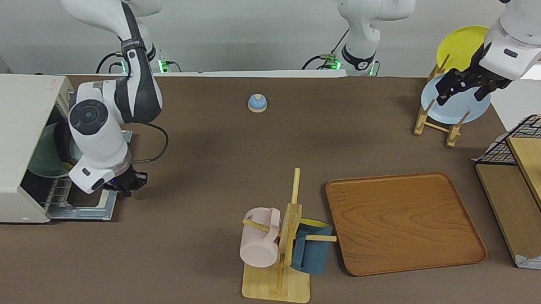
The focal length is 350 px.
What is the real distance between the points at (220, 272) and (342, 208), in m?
0.366
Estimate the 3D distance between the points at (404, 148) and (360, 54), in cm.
40.2
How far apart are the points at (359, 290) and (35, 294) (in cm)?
76.7
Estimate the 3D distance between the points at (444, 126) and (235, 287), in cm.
82.5
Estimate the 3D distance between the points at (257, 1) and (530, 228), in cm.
139.0
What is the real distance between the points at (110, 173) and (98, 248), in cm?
26.3
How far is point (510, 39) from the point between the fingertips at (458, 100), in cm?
21.6
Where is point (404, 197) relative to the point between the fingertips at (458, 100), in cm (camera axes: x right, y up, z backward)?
-3.4, -24.8, -19.0
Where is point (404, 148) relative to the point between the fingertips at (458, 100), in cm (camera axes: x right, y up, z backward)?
1.3, -11.1, -29.4
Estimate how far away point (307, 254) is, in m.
0.675
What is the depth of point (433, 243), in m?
0.897
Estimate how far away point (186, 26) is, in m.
1.779
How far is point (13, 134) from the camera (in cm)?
82.6
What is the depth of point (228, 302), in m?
0.805
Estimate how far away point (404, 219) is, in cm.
93.0
